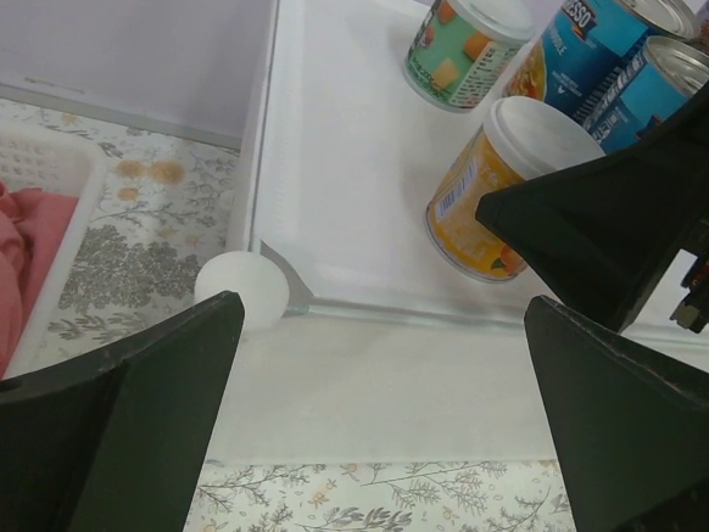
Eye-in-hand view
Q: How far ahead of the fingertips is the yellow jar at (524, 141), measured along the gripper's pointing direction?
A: about 83 mm
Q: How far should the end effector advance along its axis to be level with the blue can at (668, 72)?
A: about 134 mm
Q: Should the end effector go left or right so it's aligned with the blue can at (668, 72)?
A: right
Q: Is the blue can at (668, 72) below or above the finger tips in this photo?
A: above
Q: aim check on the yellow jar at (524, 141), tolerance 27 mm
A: no
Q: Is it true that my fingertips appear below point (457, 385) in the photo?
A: no
